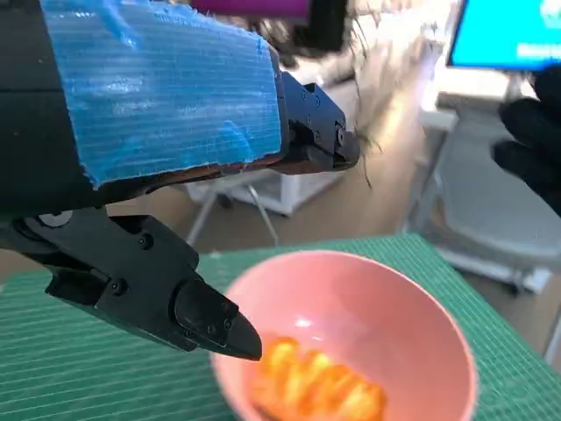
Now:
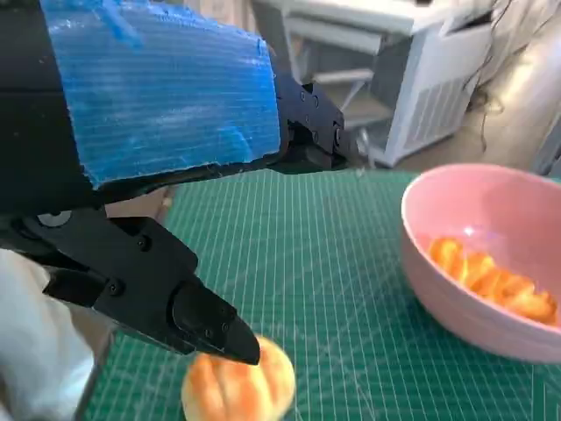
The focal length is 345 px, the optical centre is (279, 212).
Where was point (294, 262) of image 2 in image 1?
[126, 388]
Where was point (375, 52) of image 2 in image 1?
hidden
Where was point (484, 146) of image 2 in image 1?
[370, 187]
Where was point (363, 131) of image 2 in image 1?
[250, 187]
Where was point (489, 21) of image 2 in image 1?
[353, 78]
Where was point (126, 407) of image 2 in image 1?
out of view
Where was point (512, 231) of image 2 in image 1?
[353, 310]
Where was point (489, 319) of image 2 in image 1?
out of view
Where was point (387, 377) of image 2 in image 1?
out of view
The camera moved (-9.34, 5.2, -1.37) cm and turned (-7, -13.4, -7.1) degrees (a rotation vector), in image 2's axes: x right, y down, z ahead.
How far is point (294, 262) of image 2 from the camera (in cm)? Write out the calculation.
Match in image 1: (126, 388)
Lens distortion: small
Corrected for the turn = (126, 388) rotated by (7, 13.4, 7.1) degrees = (204, 314)
Shift in x = 204 − 294 = -90 px
Pixels from centre = 204 − 279 = -75 px
Depth = (focal length × move right − pixels from centre × move ahead) ÷ shift = (345 × (-9.34) − (-75) × (-1.37)) ÷ (-90) = (-3222.3 − 102.75) ÷ (-90) = -3325.05 ÷ (-90) = 36.9 cm
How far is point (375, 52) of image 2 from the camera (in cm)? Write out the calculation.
Match in image 1: hidden, so can't triangulate
Depth by eye ≈ 124.3 cm
